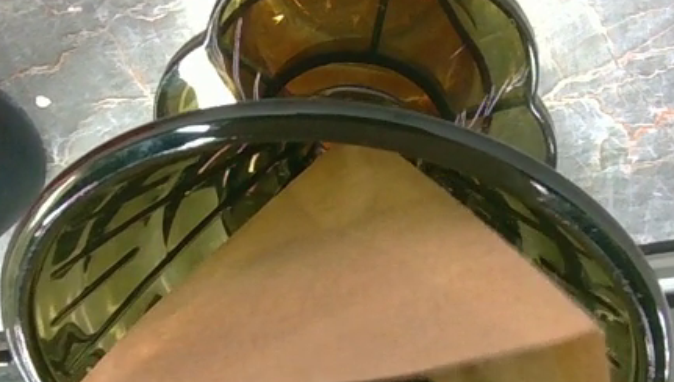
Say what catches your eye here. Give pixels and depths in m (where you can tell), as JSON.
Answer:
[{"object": "brown filter", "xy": [352, 277], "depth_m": 0.083}, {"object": "green glass dripper", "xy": [118, 230]}]

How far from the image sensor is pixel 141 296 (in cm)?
11.7

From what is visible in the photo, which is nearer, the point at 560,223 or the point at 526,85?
the point at 560,223

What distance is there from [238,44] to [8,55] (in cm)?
21.5

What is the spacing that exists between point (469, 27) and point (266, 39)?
4.3 centimetres

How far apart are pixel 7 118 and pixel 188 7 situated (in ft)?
0.361

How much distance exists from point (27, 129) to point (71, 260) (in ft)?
0.838

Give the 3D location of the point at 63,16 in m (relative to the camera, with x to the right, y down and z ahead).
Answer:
(-0.122, -0.078, 0.297)

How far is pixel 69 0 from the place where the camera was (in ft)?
0.959

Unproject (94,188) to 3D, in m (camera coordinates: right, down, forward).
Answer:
(-0.035, 0.000, 0.096)

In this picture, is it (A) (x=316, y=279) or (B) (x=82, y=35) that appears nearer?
(A) (x=316, y=279)

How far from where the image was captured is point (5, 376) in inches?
18.43

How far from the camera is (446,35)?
0.144 meters

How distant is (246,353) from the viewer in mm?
73

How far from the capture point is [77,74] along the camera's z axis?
1.030ft

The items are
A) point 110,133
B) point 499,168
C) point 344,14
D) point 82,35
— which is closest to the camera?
point 499,168

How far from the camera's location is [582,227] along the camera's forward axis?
0.323 ft

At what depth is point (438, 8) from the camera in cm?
14.1
